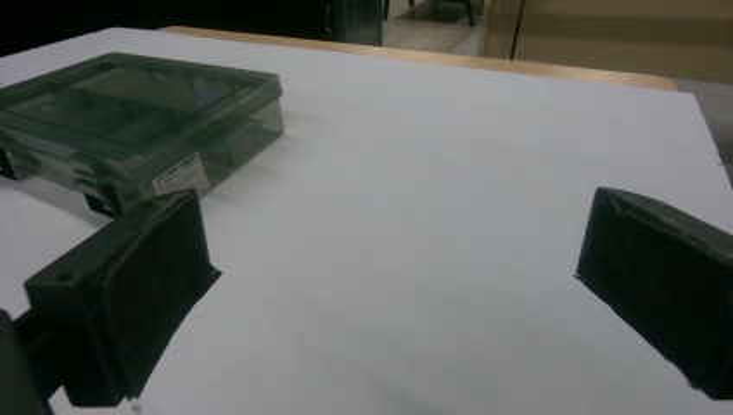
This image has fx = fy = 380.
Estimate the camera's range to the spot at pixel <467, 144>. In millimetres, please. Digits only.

277

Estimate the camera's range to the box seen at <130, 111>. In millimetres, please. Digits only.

276

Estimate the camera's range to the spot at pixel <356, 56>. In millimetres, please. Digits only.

451

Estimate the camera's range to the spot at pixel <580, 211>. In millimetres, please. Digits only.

211

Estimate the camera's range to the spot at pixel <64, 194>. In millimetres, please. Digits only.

254

